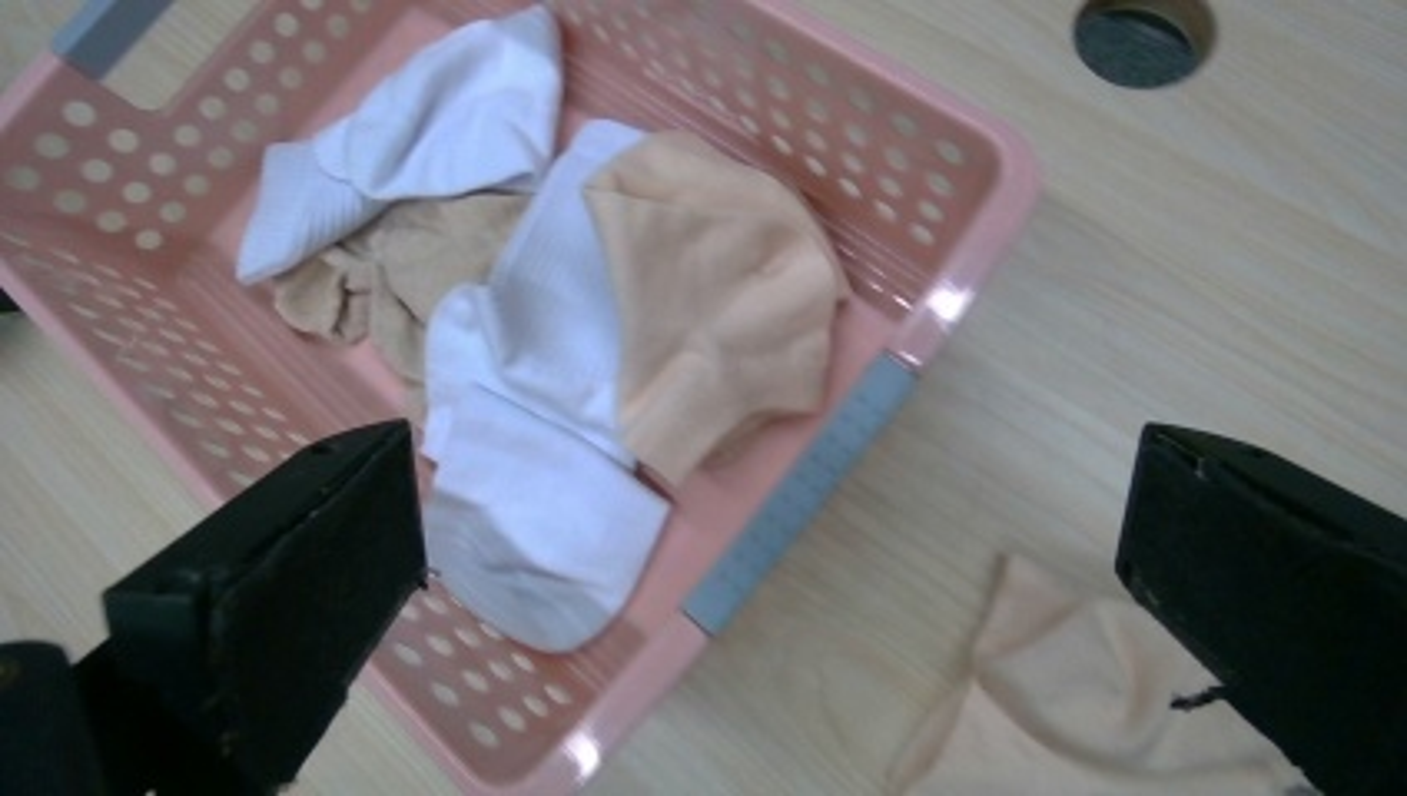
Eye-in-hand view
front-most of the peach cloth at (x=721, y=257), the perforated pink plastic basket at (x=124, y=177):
peach cloth
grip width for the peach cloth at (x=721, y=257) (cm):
7.7
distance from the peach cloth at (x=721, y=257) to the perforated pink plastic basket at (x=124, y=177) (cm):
23.8
